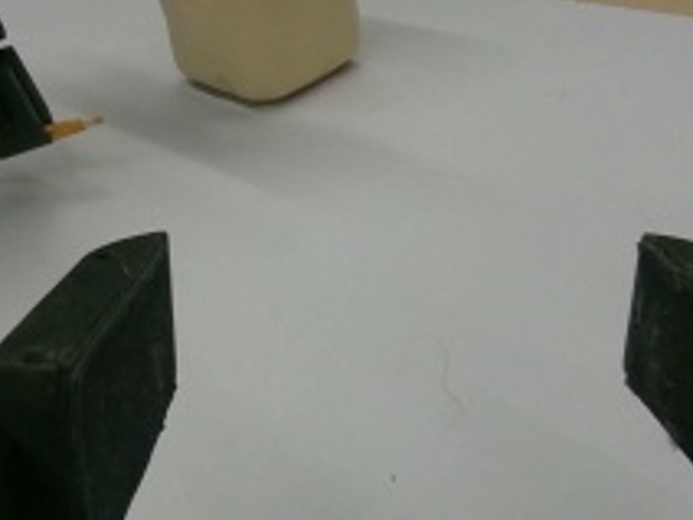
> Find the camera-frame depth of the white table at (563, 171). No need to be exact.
28 centimetres
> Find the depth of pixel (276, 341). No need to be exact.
22 centimetres
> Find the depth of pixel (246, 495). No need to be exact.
18 centimetres
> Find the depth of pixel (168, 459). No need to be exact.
19 centimetres
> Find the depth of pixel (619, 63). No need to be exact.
35 centimetres
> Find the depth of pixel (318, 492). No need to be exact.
18 centimetres
